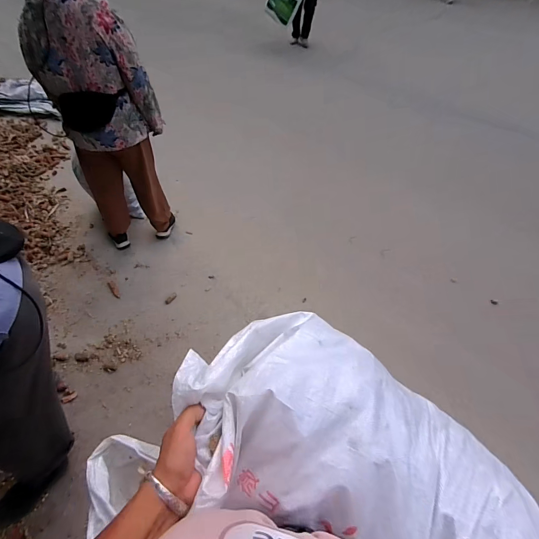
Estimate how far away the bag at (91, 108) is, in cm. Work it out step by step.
Edges: (57, 98), (125, 94)
True span ≈ 29.1 cm
Apparent span = √((125 - 57)² + (98 - 94)²) = 68 px
Focal length ≈ 330 px
Distance = focal length · true span / apparent span = 330 · 29.1 / 68 = 141.2 cm
